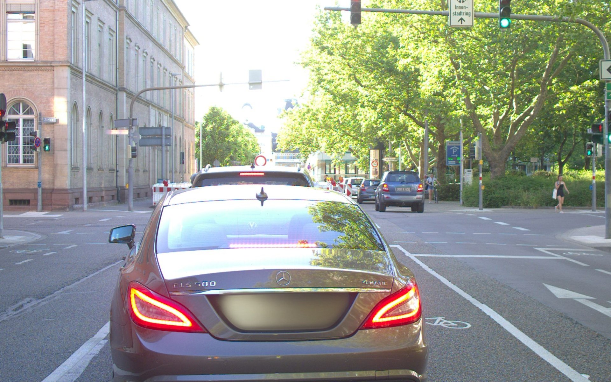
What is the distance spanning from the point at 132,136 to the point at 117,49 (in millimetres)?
5060

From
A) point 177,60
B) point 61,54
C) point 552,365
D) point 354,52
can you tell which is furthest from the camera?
point 177,60

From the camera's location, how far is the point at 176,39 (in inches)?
2995

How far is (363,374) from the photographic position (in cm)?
563

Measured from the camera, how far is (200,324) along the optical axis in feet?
18.5

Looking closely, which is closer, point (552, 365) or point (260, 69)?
point (552, 365)

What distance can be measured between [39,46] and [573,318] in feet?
120

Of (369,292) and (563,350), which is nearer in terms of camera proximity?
(369,292)

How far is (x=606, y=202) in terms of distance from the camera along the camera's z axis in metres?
46.5

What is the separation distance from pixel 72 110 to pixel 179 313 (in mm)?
39683

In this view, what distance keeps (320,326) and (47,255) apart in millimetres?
16062

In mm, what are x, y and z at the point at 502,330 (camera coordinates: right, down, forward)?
(1954, 1406, 10729)

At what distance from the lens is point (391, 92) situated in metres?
67.1

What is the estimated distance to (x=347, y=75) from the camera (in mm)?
72864

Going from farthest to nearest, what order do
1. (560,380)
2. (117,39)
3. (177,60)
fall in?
1. (177,60)
2. (117,39)
3. (560,380)

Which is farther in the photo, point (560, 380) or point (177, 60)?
point (177, 60)

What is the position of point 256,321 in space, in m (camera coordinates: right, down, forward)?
(-0.24, 0.70, 5.74)

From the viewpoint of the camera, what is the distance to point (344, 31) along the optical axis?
229 ft

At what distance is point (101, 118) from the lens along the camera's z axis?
49.9 m

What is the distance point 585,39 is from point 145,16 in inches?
1064

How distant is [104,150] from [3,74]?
23.9 ft

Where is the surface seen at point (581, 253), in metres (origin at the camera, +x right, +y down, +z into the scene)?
(5.73, 1.35, 22.48)

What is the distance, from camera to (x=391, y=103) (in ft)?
257
